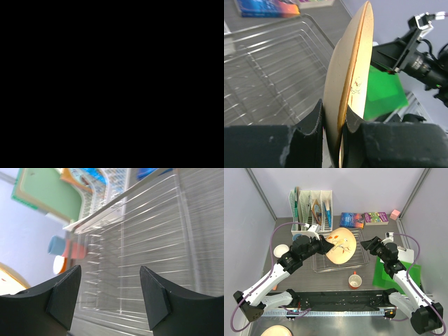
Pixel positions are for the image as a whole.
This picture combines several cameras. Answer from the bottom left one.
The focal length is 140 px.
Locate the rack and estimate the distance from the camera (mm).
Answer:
(150, 238), 378 mm

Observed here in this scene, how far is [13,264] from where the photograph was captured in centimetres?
70.3

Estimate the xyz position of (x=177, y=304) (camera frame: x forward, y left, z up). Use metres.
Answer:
(0.062, -0.030, -0.024)

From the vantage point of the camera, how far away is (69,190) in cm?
55.9

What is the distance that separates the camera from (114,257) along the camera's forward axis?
0.47 metres

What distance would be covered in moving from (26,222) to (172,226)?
30.05 inches

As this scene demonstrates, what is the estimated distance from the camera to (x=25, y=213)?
0.76 meters

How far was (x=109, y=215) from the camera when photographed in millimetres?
462

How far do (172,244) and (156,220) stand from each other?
3.39 inches

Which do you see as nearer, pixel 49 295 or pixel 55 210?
pixel 49 295

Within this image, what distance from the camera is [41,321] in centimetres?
6.8

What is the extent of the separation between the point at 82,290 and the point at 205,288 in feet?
1.47

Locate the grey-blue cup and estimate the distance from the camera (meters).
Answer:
(56,245), 0.516 meters

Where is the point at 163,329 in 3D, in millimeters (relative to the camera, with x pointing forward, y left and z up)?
(80, -30, -46)

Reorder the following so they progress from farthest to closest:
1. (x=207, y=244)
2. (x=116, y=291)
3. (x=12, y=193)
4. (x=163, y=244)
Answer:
(x=12, y=193), (x=116, y=291), (x=163, y=244), (x=207, y=244)

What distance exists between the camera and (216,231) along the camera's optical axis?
0.27m

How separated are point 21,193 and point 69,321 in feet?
1.72

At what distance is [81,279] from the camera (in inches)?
23.47

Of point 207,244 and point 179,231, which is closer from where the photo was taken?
point 207,244
